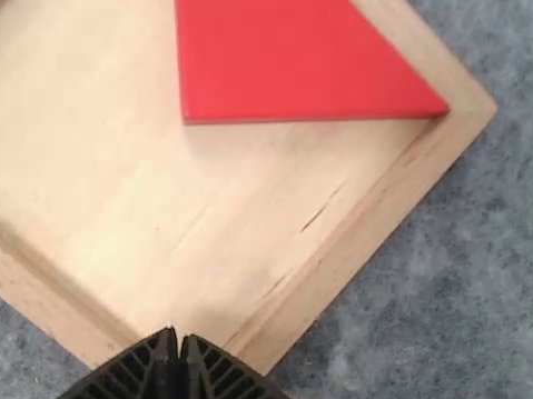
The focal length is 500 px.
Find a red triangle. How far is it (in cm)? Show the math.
Pixel: (258, 60)
Opposite edges: (179, 61), (401, 56)
Size in pixels = √((401 − 179)² + (61 − 56)²) = 222 px
Actual size ≈ 5.6 cm
Distance = focal length × actual size ÷ size in pixels = 500 × 5.6 ÷ 222 = 12.6 cm
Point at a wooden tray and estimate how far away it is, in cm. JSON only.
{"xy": [19, 130], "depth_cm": 12.6}
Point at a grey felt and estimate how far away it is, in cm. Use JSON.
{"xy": [430, 369], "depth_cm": 14.9}
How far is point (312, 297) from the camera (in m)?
0.134
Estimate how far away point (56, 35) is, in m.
0.125
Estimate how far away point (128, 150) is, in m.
0.130
